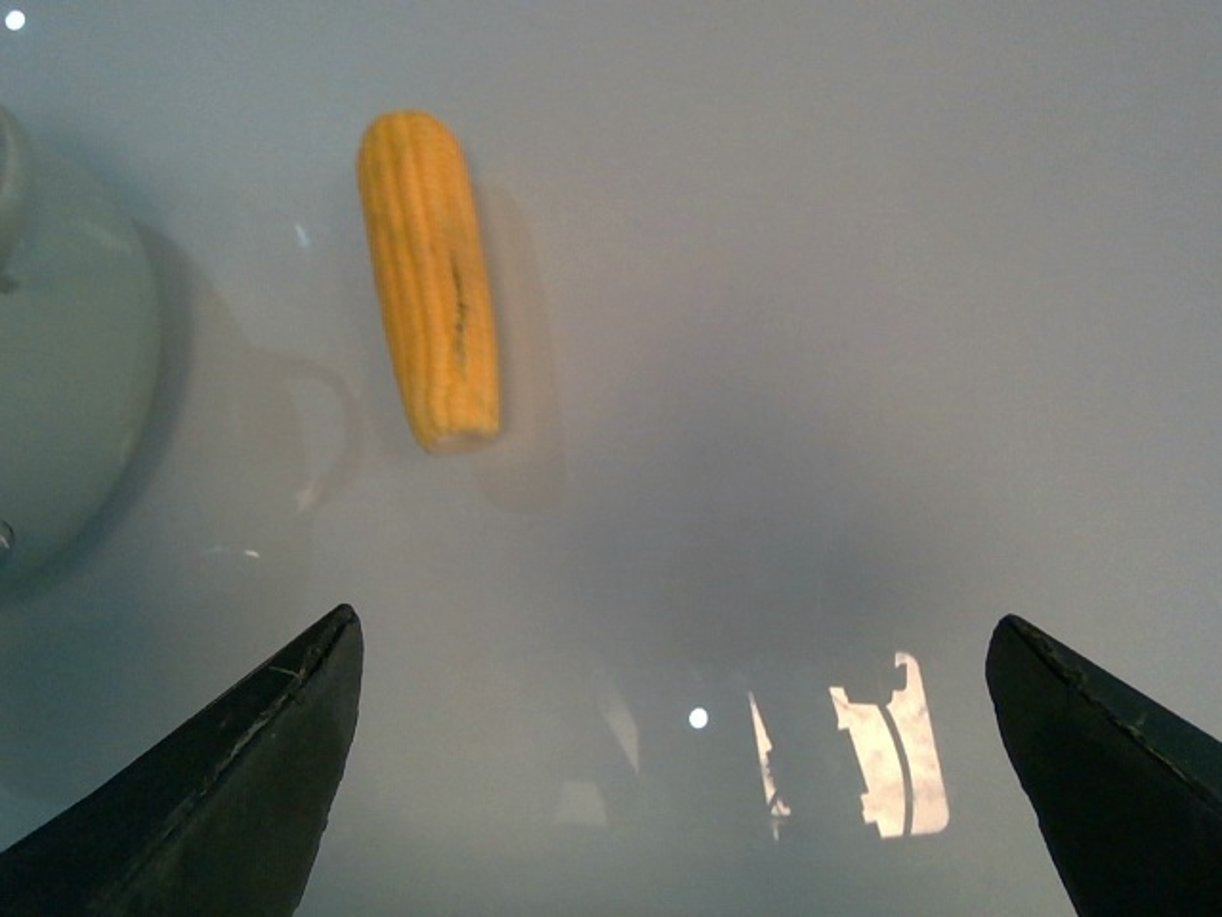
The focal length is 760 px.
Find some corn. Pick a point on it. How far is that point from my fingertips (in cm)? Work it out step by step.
Where the fingertips would meet: pixel (671, 638), depth ≈ 10.0 cm
Corn: pixel (422, 228), depth ≈ 32.0 cm
Forward = object depth - fingertip depth = 32.0 - 10.0 = 22.0 cm
Right of the fingertips ≈ -8.7 cm
Down from the fingertips ≈ -12.3 cm
Straight-line distance = √(forward² + right² + down²) = √(22.0² + (-8.7)² + (-12.3)²) = 26.7 cm
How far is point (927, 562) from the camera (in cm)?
31.5
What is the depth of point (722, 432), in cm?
33.7
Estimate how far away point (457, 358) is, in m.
0.313
